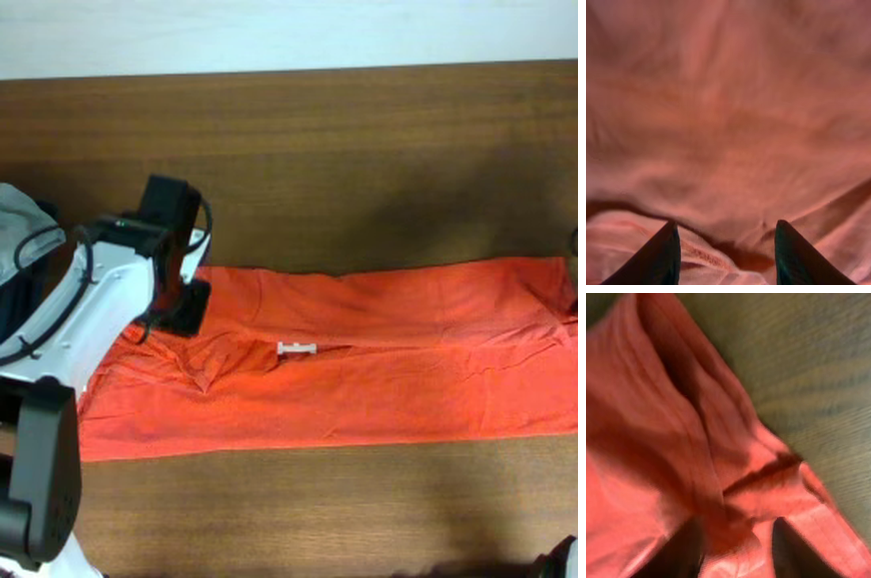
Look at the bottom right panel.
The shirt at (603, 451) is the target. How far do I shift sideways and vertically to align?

6.9 centimeters left, 0.8 centimeters up.

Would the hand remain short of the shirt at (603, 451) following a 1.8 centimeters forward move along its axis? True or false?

True.

